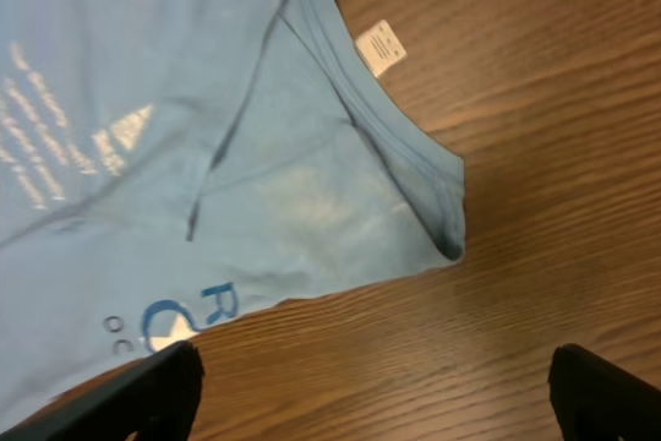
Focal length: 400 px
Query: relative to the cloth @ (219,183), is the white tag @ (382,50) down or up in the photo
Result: up
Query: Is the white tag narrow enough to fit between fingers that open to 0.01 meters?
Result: no
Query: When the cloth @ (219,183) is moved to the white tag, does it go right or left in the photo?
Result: right
